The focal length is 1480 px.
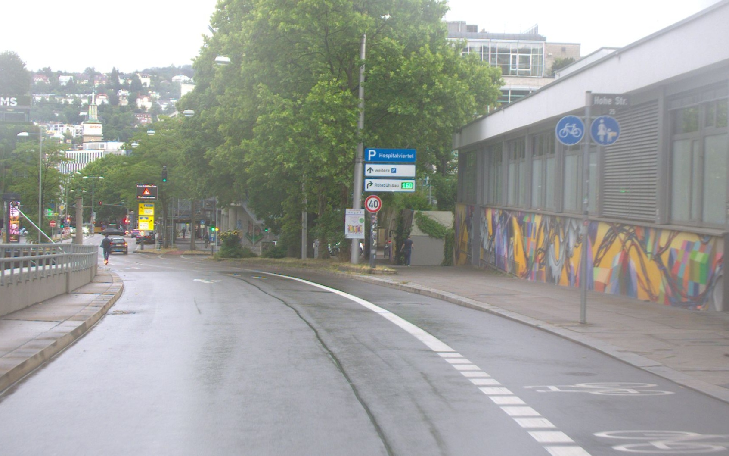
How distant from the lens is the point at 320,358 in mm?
16600

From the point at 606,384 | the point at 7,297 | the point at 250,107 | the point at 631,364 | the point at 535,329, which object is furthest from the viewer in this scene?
the point at 250,107

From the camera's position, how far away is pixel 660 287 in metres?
27.9

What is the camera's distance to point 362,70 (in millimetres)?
60447

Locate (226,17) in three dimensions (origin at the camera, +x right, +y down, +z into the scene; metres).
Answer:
(-6.94, -10.54, 74.30)

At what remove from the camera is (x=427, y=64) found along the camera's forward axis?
58206 mm

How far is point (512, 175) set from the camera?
56.2 metres

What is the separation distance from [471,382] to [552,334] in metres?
6.49

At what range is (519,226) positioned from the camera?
5048cm

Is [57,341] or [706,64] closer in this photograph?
[57,341]

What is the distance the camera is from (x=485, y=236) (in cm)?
6288

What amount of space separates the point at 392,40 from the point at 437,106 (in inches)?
224

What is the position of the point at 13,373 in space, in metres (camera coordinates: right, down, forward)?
(-3.22, 1.33, 13.51)

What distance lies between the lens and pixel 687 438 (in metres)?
10.5

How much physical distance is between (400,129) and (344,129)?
4.37 metres

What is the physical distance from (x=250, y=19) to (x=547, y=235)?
3064 cm

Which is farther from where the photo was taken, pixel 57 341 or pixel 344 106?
pixel 344 106

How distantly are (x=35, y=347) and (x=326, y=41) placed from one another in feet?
139

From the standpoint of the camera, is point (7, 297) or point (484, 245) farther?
point (484, 245)

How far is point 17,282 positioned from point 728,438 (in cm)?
1281

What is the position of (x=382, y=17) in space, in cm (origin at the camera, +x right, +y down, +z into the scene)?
(79, -910, 6445)

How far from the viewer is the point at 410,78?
57.1m

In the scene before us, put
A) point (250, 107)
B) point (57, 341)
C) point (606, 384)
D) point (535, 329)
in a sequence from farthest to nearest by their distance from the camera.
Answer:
point (250, 107)
point (535, 329)
point (57, 341)
point (606, 384)
